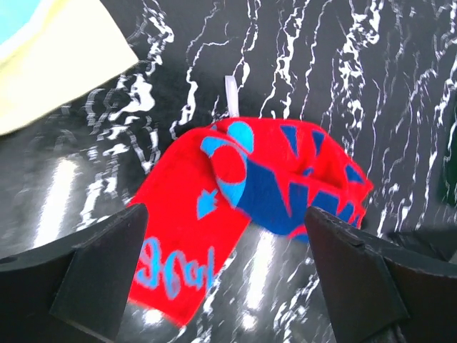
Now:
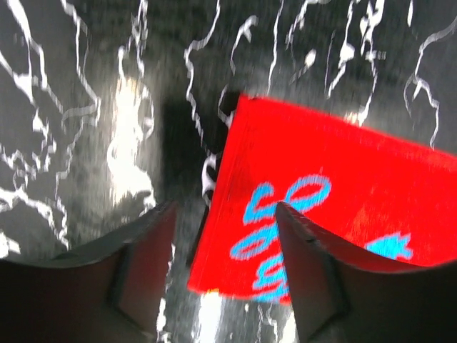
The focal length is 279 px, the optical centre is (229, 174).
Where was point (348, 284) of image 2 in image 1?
on the gripper
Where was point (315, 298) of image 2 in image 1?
on the gripper
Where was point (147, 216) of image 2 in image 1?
on the gripper
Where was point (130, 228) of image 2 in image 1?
on the gripper
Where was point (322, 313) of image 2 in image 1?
on the gripper
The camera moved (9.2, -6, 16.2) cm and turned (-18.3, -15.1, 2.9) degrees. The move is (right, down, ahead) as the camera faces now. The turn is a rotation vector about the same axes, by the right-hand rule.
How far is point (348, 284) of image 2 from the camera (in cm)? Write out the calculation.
In image 1: it moves with the camera, so can't triangulate
Depth by eye ≈ 6.0 cm
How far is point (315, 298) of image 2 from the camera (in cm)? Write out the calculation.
In image 1: it moves with the camera, so can't triangulate
Depth by eye ≈ 8.1 cm
